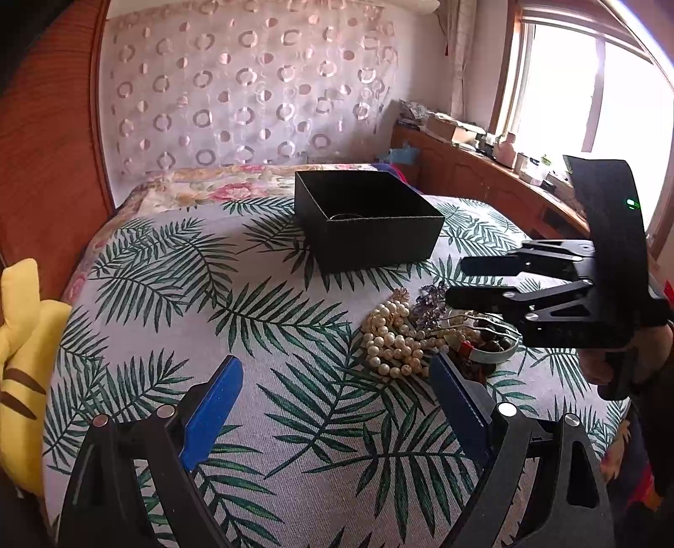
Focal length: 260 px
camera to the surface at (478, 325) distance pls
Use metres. 0.184
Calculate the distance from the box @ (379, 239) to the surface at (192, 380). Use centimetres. 18.9
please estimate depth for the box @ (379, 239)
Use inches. 9.0
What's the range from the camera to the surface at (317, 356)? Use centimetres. 17.5
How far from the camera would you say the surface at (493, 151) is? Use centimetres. 138.8
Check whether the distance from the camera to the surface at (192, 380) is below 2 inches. no
